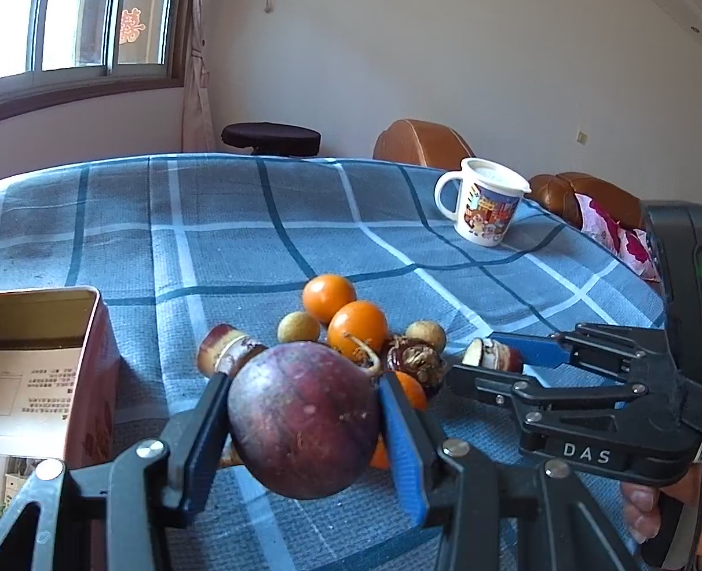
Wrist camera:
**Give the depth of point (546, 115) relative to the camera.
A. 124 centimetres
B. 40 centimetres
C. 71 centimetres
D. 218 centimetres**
D

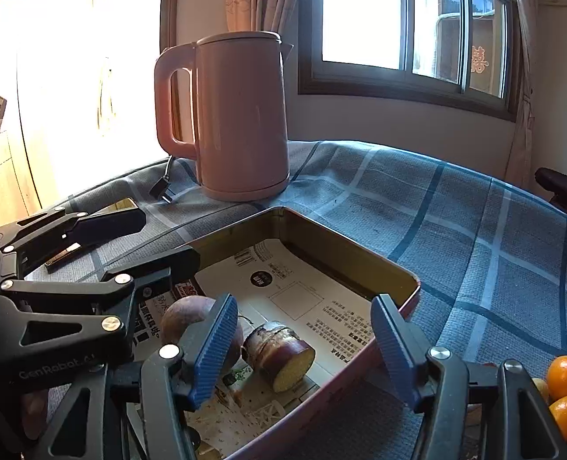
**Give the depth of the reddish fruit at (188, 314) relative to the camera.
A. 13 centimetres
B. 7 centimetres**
A

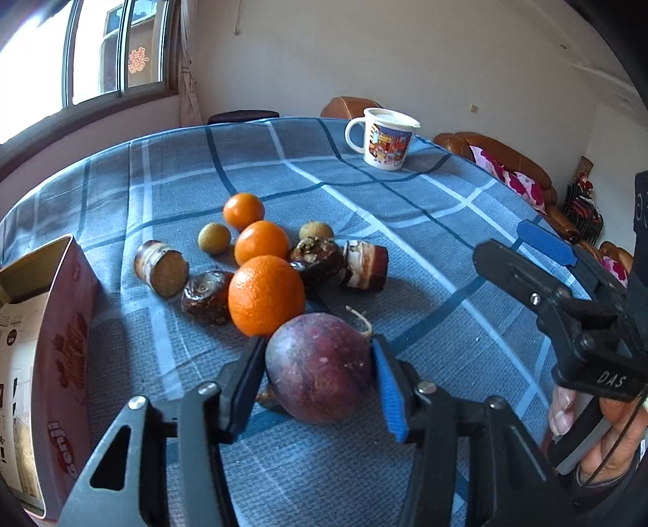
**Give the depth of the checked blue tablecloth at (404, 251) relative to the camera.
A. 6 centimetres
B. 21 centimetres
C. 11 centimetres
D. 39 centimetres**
B

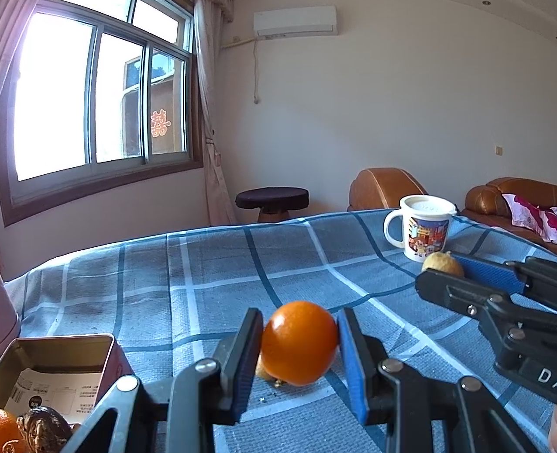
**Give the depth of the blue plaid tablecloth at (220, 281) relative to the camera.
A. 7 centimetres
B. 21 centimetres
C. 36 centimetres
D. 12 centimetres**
C

